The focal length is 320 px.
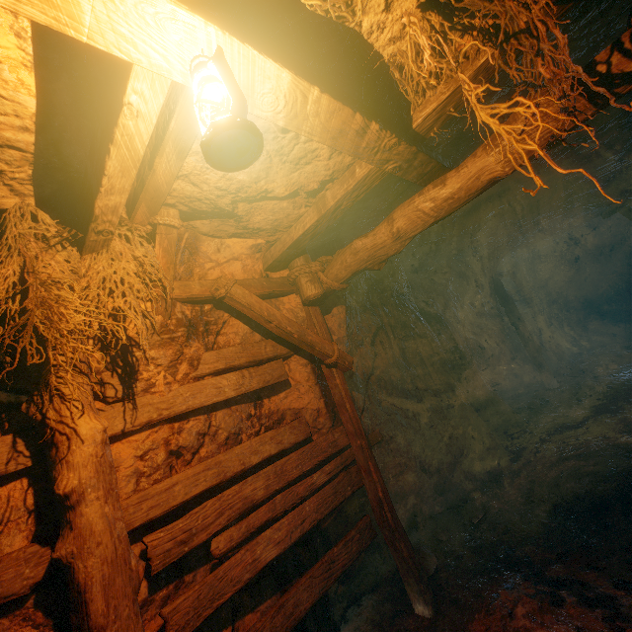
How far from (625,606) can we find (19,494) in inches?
188

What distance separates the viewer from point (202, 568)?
8.93ft

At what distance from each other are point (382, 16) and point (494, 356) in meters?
9.89

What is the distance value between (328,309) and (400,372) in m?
2.11

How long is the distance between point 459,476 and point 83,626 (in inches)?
219

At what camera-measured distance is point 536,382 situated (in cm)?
1103

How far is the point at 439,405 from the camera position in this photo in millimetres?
6199

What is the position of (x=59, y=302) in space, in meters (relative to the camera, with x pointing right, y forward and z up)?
(-1.57, 1.94, 0.08)

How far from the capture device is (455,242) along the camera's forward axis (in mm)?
7434

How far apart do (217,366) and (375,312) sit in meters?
3.56

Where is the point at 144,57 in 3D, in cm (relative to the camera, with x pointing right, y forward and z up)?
(-68, 125, 102)

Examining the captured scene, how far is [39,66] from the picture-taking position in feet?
5.08

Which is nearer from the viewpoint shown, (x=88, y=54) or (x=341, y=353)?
(x=88, y=54)

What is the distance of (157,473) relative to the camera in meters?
2.72

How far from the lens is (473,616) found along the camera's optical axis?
3.09 metres

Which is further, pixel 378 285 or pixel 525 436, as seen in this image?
pixel 525 436

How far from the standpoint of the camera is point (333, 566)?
125 inches

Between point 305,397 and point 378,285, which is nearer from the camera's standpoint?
point 305,397

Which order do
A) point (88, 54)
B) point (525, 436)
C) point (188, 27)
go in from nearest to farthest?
point (188, 27)
point (88, 54)
point (525, 436)

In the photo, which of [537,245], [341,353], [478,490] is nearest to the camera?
[341,353]

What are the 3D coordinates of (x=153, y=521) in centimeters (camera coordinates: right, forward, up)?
(-132, 257, -167)

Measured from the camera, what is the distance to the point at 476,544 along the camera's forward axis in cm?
425

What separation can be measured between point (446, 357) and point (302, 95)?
21.3 feet
